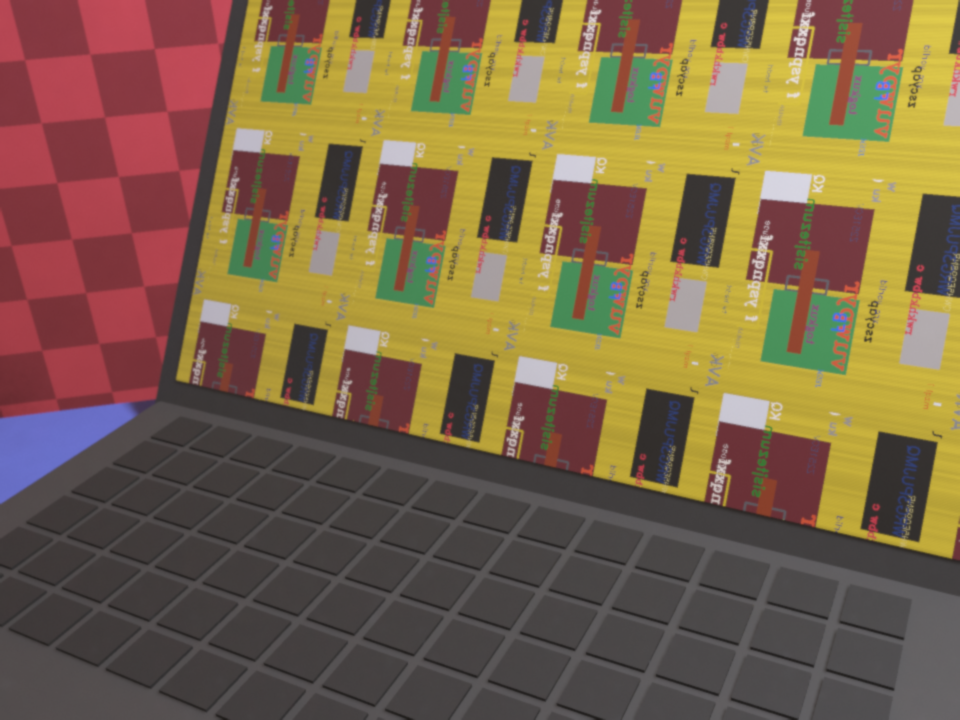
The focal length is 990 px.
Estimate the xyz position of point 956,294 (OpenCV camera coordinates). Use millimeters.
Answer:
(133, -18, 276)

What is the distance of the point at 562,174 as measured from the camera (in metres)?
0.33

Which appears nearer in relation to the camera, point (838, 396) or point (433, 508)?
point (838, 396)

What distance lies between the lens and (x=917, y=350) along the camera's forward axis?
279 mm

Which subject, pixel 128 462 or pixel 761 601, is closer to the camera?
pixel 761 601

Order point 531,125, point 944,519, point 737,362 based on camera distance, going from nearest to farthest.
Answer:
point 944,519
point 737,362
point 531,125

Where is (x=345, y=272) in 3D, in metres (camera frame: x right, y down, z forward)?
(-0.049, -0.032, 0.363)

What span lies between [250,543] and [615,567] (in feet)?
0.37

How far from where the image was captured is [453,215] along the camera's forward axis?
346 mm

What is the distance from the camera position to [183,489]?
33.8 centimetres

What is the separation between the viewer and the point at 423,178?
35.2 cm

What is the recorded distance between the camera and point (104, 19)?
55.5 cm

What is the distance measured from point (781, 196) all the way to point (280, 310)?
7.30 inches

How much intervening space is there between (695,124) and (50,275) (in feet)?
1.48

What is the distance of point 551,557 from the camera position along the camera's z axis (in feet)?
0.96

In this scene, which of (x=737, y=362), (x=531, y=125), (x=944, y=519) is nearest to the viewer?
(x=944, y=519)

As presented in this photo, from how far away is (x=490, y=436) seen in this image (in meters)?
0.33

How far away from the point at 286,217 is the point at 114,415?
116 mm

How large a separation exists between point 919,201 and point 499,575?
0.529 ft

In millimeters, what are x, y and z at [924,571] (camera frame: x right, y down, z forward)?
(123, 59, 274)

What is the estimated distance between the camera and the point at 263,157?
0.38 meters

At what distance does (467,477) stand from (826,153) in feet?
0.50

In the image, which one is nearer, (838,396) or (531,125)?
(838,396)
